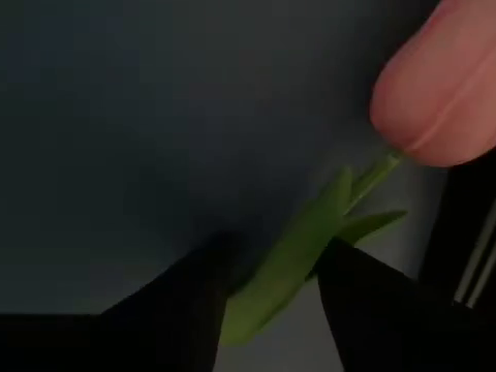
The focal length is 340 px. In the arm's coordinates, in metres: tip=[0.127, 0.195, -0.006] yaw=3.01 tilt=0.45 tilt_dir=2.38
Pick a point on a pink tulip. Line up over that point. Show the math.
Pink tulip: at (462, 88)
Where the gripper would land: (273, 244)
Offset right in the picture ~ 0.030 m
Offset up in the picture ~ 0.054 m
Picture right, in the arm's axes = (cos(yaw), sin(yaw)) = (cos(3.01), sin(3.01)) = (-0.991, 0.131)
Picture up, in the arm's axes = (-sin(yaw), cos(yaw)) = (-0.131, -0.991)
Move = offset right * picture right + offset up * picture up = 0.030 * (-0.991, 0.131) + 0.054 * (-0.131, -0.991) = (-0.037, -0.050) m
Goal = tip + move = (0.127, 0.195) + (-0.037, -0.050) = (0.090, 0.145) m
Distance to move = sqrt((-0.037)**2 + (-0.050)**2) = 0.062 m
Lined up before the move (within 0.02 m)? 0.062 >= 0.02, so no
